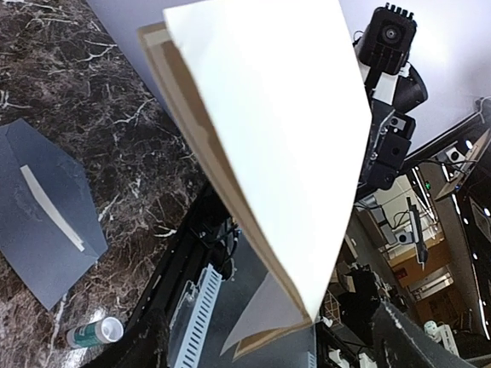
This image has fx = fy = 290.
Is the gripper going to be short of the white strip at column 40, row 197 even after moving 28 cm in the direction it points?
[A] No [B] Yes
[A] No
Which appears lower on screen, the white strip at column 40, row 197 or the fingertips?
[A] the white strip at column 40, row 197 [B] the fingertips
[B] the fingertips
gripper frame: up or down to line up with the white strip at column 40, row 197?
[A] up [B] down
[B] down
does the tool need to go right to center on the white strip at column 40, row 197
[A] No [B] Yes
[A] No
